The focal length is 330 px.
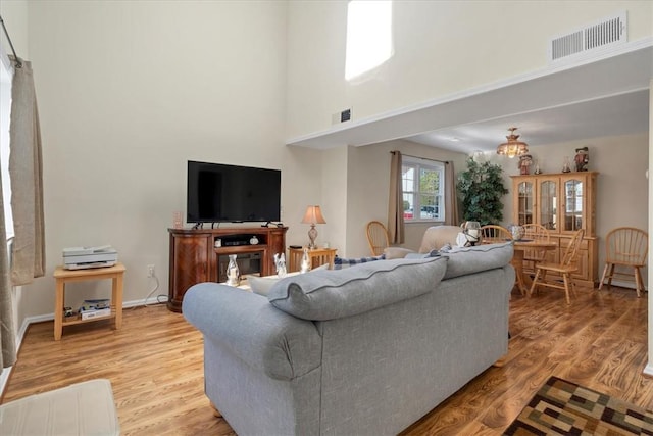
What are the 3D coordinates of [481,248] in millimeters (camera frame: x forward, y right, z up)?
(2123, 985, -195)

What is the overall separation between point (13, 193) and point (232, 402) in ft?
6.49

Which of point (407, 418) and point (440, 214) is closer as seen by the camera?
point (407, 418)

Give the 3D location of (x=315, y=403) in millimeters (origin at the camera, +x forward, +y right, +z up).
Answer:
(1182, -38, -659)

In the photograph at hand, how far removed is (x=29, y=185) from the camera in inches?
87.8

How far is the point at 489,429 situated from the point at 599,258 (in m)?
5.09

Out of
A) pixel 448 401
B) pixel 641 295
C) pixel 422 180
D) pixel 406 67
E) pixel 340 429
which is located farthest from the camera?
pixel 422 180

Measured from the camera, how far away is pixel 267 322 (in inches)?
44.6

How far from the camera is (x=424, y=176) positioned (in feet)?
21.8

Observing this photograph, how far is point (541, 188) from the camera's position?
5.73 m

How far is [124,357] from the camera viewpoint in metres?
2.43

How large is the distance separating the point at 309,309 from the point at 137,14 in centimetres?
409

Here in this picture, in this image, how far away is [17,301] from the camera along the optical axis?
267 centimetres

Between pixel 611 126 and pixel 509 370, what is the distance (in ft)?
14.1

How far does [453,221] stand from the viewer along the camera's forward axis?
673cm

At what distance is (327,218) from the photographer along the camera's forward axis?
5.23 meters

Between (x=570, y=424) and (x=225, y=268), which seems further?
(x=225, y=268)

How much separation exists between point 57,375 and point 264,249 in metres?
2.25

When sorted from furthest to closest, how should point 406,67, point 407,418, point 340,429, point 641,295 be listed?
point 641,295 > point 406,67 > point 407,418 > point 340,429

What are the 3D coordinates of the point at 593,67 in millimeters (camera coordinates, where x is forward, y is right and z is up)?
(2303, 1844, 1037)

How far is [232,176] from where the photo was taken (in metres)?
3.93

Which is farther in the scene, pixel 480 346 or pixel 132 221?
pixel 132 221

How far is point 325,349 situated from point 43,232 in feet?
8.99
